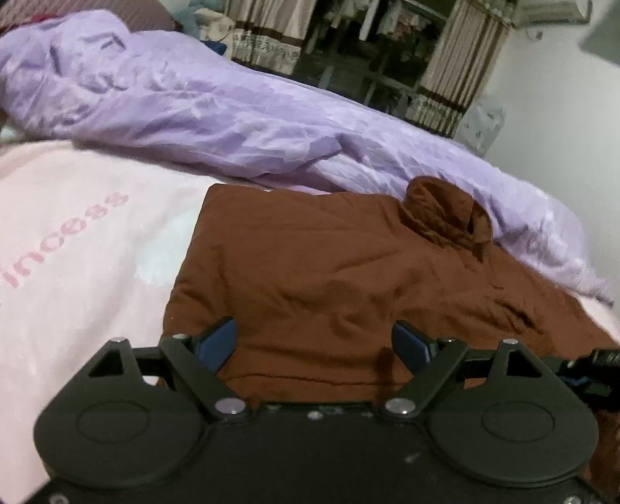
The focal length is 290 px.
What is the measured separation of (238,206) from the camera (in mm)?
236

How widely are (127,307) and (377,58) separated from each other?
3614mm

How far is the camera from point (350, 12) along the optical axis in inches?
81.18

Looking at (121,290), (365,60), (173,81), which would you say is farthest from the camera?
(365,60)

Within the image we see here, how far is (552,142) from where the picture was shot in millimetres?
1399

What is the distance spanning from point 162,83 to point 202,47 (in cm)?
109.3

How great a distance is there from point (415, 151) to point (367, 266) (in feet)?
1.34

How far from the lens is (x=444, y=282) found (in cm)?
25.6

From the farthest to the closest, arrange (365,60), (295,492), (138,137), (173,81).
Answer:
(365,60), (173,81), (138,137), (295,492)

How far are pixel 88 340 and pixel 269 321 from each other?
0.11 m

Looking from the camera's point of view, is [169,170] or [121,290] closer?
[121,290]

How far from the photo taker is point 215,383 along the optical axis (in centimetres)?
6.7

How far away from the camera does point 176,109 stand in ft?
1.02

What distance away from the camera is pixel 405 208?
363 millimetres

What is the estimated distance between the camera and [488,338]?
214 millimetres

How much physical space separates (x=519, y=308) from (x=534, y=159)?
201.0cm

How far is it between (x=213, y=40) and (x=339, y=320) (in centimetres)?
227.9

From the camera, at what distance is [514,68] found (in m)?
1.74

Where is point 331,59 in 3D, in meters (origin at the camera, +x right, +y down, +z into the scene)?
(0.168, -2.299, 2.913)

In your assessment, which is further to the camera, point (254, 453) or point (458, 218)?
point (458, 218)

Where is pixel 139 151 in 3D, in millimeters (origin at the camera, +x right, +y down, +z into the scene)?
(-231, -130, 306)

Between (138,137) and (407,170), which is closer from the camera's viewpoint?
(138,137)

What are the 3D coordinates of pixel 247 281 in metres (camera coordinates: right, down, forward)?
(-0.042, 0.018, 0.167)
